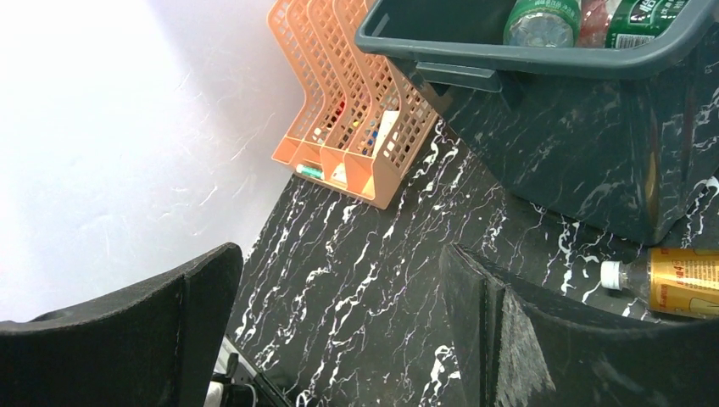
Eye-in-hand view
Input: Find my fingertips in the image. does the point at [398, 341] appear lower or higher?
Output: lower
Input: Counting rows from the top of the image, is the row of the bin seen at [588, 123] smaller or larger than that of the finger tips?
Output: smaller
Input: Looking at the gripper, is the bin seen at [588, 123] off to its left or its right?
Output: right
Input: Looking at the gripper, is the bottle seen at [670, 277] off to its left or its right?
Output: right
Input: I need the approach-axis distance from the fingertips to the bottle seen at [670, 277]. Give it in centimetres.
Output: around 8.3 centimetres
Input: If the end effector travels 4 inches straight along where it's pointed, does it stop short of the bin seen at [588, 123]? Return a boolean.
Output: true
